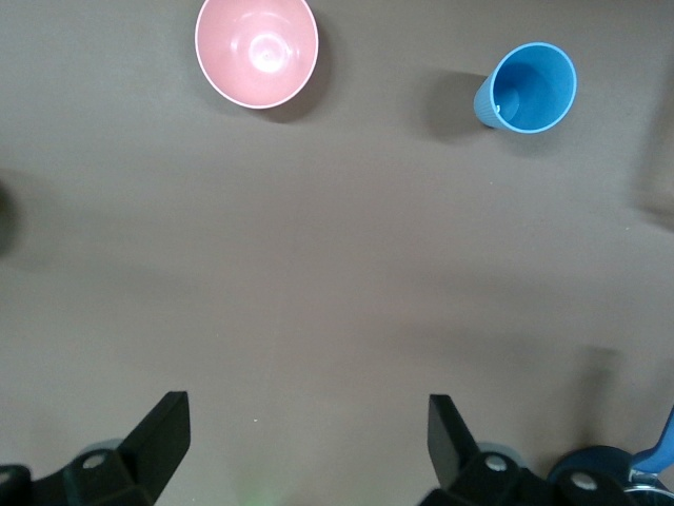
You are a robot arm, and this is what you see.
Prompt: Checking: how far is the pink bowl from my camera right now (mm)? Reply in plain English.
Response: Roughly 487 mm.

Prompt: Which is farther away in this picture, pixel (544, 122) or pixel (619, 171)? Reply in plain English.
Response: I'd go with pixel (619, 171).

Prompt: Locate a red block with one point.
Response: No red block in view, so I can't say.

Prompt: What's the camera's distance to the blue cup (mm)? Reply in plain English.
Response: I'd estimate 465 mm.

